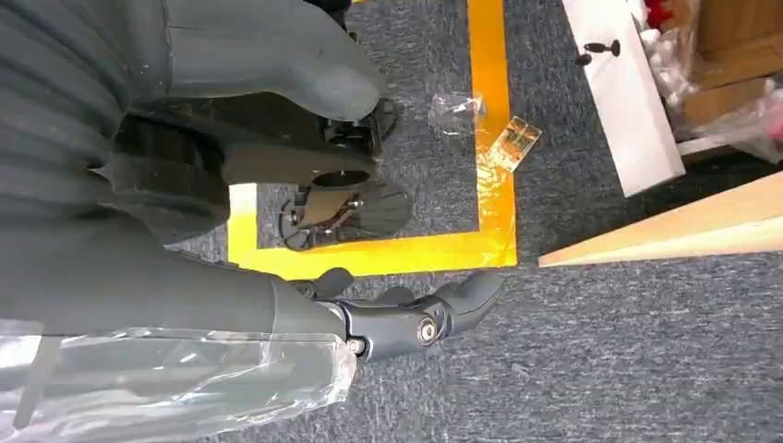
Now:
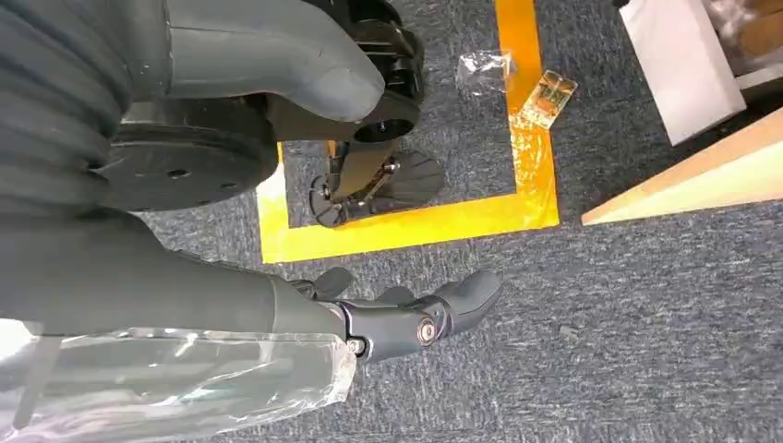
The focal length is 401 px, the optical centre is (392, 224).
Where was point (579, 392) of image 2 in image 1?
[526, 429]
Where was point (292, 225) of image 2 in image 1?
[260, 245]
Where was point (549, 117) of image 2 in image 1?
[514, 161]
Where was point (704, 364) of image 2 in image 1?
[644, 407]
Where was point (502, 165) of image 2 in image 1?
[467, 203]
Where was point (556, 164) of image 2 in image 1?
[517, 206]
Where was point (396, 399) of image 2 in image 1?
[350, 425]
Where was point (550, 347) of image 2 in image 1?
[502, 383]
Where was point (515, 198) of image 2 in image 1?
[477, 236]
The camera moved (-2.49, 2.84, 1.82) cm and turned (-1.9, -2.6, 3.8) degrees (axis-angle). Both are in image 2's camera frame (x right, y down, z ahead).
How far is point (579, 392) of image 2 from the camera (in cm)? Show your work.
Match in image 1: (526, 429)
Lens distortion: small
With the camera's turn undone = (526, 429) rotated by (1.9, 2.6, -3.8) degrees = (557, 406)
Shift in x = 557 - 579 = -22 px
Pixels from centre = 557 - 392 = 165 px
Depth = (focal length * move right - pixels from centre * move ahead) / shift = (401 * (-2.49) - 165 * 1.82) / (-22) = (-998.49 - 300.3) / (-22) = -1298.79 / (-22) = 59.0 cm
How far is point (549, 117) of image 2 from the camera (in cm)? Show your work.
Match in image 1: (514, 161)
Lens distortion: small
With the camera's turn undone = (514, 161) rotated by (1.9, 2.6, -3.8) degrees = (530, 138)
Shift in y = 138 - 117 = 21 px
Pixels from centre = 138 - 224 = -86 px
Depth = (focal length * move down - pixels from centre * move ahead) / shift = (401 * 2.84 - (-86) * 1.82) / 21 = (1138.84 - (-156.52)) / 21 = 1295.36 / 21 = 61.7 cm
